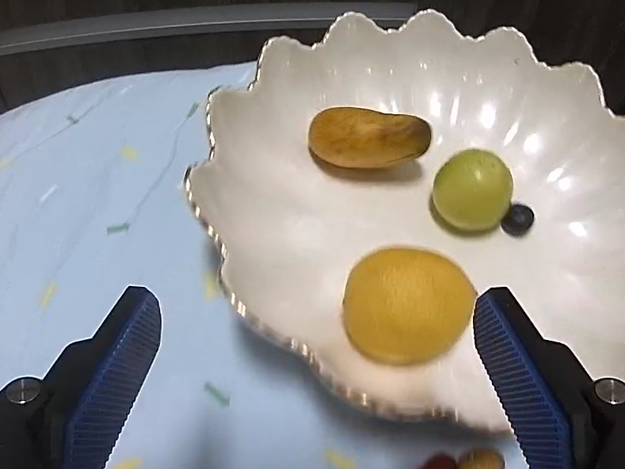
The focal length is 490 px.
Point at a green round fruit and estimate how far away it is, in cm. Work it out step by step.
Pixel: (470, 189)
Edge pixels: (465, 235), (479, 149)
Span in pixels = √((479 - 465)² + (235 - 149)²) = 87 px
Actual span ≈ 5.0 cm
Depth = focal length · actual span / span in pixels = 490 · 5.0 / 87 = 28.2 cm
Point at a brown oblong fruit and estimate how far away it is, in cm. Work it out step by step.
Pixel: (368, 137)
Edge pixels: (308, 132), (427, 149)
Span in pixels = √((427 - 308)² + (149 - 132)²) = 120 px
Actual span ≈ 7.1 cm
Depth = focal length · actual span / span in pixels = 490 · 7.1 / 120 = 29.0 cm
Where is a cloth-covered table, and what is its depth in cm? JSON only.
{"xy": [21, 227], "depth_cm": 26.6}
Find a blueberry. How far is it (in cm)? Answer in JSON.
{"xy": [518, 220], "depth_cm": 27.7}
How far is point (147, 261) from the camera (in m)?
0.261
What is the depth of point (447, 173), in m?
0.268
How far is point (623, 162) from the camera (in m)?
0.272
